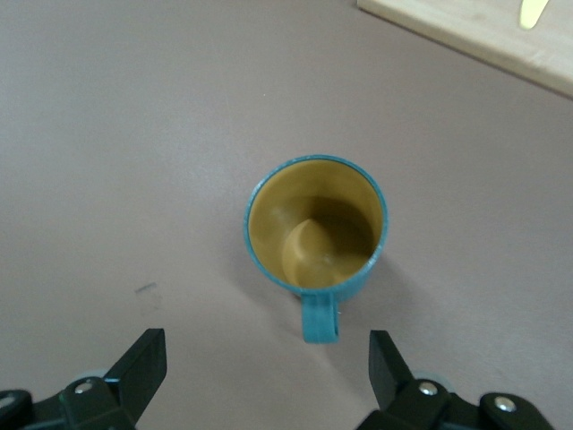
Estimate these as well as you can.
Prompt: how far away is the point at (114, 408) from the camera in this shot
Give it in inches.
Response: It's roughly 3.5 inches from the lens.

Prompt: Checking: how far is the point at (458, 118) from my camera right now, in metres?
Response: Looks like 0.311 metres.

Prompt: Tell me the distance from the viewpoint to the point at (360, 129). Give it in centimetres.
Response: 32.4 centimetres from the camera.

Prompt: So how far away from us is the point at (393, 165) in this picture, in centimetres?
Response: It's about 30.6 centimetres away.

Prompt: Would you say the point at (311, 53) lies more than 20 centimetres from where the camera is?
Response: yes

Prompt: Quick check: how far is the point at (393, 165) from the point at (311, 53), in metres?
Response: Somewhere around 0.157 metres.

